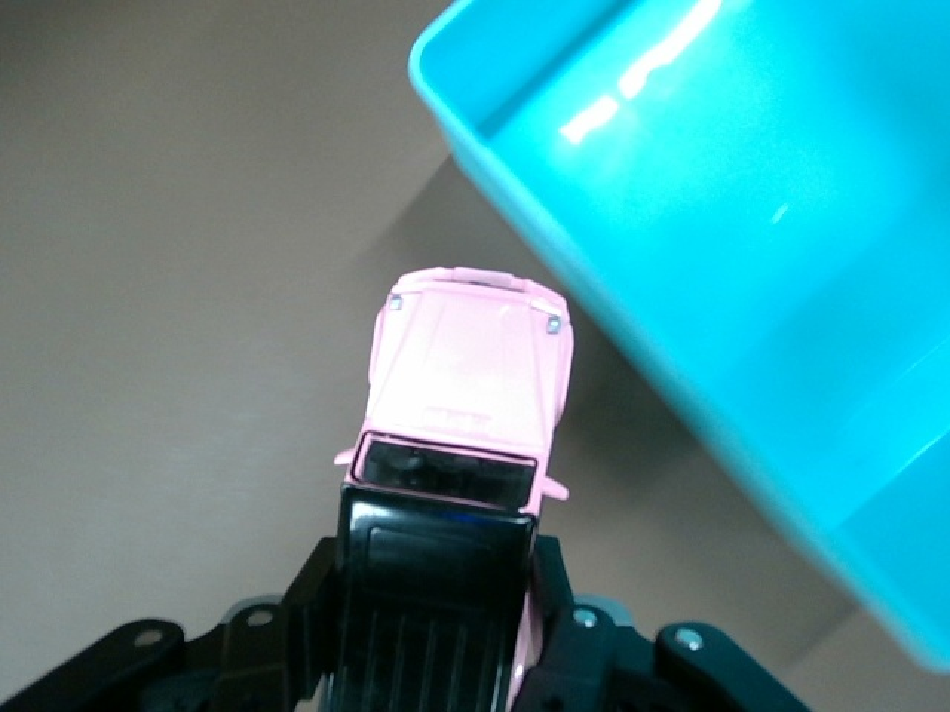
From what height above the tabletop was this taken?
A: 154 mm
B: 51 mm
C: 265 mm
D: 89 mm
C
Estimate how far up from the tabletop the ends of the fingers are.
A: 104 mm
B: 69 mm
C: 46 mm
A
